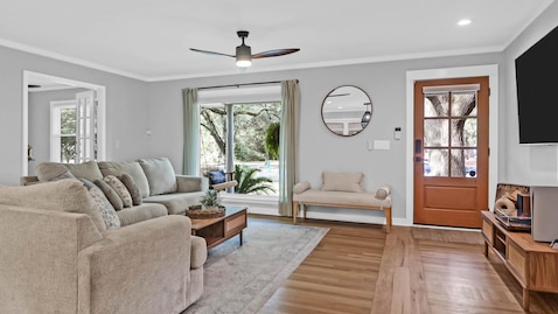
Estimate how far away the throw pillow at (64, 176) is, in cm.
371.5
